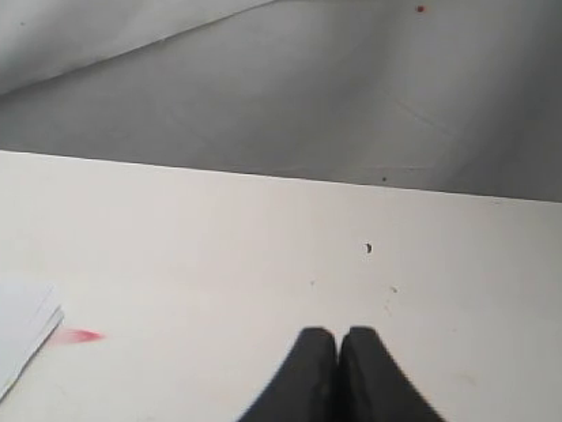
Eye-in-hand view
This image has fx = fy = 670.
Checking: how far is the surface at 219,278 from the surface at 181,127 (m)? 0.477 m or so.
Estimate the real-world distance between the surface at 525,11 and the surface at 241,396. Measure in m. The distance is about 0.677 m.
what is distance of the surface at 219,278 to the camera
Measure in m. Its depth is about 0.518 m.
